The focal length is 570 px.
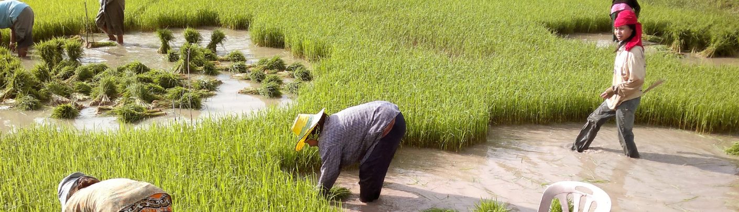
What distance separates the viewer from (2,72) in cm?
623

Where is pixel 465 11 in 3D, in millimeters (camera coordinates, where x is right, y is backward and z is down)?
(1708, -10258, -1680)

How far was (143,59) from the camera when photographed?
303 inches

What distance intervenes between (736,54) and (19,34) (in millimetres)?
10785

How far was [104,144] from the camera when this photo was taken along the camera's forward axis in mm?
4113

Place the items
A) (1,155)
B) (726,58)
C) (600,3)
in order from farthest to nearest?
(600,3) → (726,58) → (1,155)

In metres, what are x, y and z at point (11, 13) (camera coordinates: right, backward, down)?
(-4.50, -7.23, -1.16)

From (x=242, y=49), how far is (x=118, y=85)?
8.56ft

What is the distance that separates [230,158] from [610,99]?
9.45ft

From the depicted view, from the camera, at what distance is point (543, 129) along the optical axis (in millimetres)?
5391

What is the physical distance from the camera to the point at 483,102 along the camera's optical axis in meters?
5.36

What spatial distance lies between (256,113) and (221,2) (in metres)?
5.67

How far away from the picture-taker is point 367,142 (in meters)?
3.44

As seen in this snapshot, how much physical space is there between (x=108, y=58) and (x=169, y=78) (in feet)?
5.66

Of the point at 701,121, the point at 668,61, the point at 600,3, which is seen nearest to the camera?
the point at 701,121

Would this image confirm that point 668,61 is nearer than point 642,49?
No

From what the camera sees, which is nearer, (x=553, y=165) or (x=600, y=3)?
(x=553, y=165)

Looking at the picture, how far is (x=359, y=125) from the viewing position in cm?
339

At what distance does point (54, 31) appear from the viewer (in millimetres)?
8602

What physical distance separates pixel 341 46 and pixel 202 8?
3948 mm

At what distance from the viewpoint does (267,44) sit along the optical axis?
8.63 metres

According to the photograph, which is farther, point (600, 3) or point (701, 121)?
point (600, 3)

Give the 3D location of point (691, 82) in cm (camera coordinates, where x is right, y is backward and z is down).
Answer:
(351, -626, -25)
